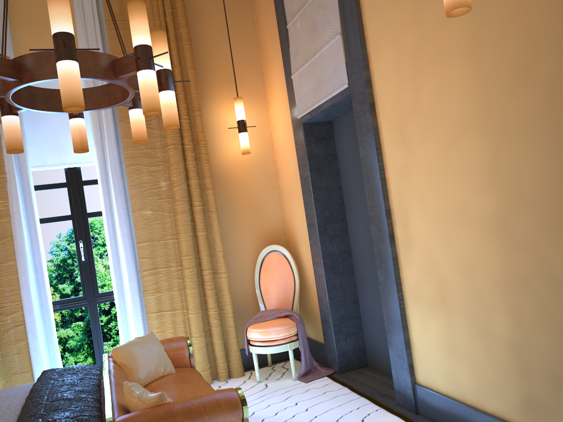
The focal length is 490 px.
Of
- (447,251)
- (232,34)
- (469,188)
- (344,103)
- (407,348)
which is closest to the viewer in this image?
(469,188)

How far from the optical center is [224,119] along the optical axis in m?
4.75

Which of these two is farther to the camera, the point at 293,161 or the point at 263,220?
the point at 263,220

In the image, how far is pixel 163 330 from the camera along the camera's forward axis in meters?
4.31

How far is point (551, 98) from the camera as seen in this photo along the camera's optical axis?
1.98 m

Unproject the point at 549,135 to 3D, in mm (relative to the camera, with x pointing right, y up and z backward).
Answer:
(1105, 354, -2009)

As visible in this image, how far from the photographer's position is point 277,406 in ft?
11.8

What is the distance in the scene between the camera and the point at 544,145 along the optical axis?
2037 mm

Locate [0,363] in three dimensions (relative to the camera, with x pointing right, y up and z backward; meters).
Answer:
(-2.21, -1.12, -3.84)

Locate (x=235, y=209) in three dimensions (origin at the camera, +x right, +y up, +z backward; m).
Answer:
(-0.45, 0.11, -4.74)

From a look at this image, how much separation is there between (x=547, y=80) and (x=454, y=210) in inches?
32.1

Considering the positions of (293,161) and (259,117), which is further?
(259,117)

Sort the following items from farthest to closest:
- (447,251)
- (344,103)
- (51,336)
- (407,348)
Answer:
(51,336)
(344,103)
(407,348)
(447,251)

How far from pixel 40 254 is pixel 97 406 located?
6.58 feet

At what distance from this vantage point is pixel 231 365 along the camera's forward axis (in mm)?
4440

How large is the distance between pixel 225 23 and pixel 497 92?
3294mm

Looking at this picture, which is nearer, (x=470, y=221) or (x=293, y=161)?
(x=470, y=221)

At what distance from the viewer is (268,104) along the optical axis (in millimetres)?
4909

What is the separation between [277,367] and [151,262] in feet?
4.98

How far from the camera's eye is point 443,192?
2662 mm

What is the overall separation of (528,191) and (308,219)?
231cm

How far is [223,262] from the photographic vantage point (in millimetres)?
4456

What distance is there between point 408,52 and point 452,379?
189cm
